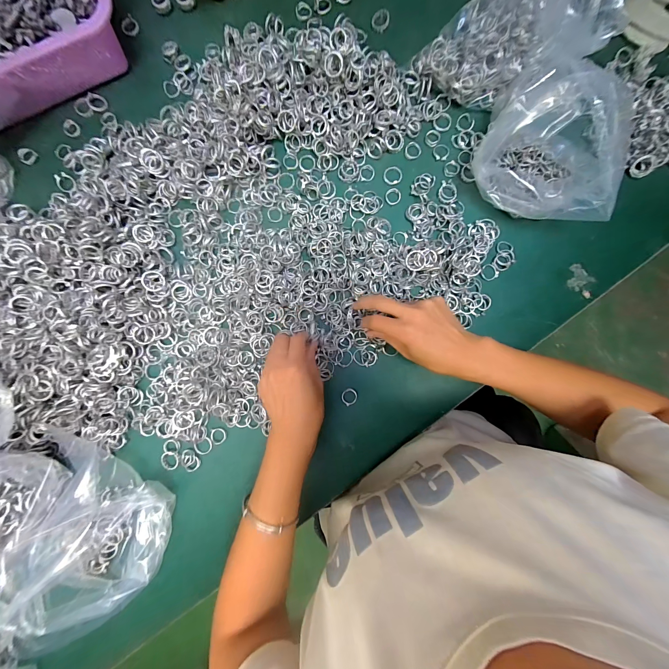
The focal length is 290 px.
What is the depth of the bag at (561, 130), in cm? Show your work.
Endpoints: (551, 59), (551, 220)
Actual size ≈ 18.4 cm
Size in the image = 220 − 59 = 161 px
Depth = focal length × actual size / size in the image = 290 × 18.4 / 161 = 33.1 cm
